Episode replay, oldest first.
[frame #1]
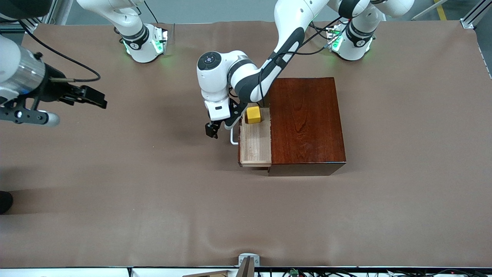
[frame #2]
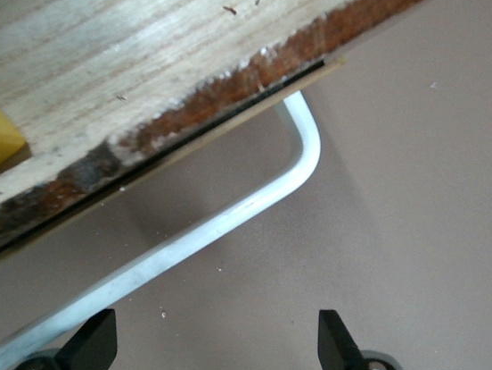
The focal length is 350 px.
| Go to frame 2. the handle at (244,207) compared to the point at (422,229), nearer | the handle at (244,207) |
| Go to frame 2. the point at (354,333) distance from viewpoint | 289mm |
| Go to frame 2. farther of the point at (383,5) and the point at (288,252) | the point at (288,252) |
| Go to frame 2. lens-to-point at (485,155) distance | 308mm |
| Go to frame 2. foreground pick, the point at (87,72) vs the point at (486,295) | the point at (87,72) |
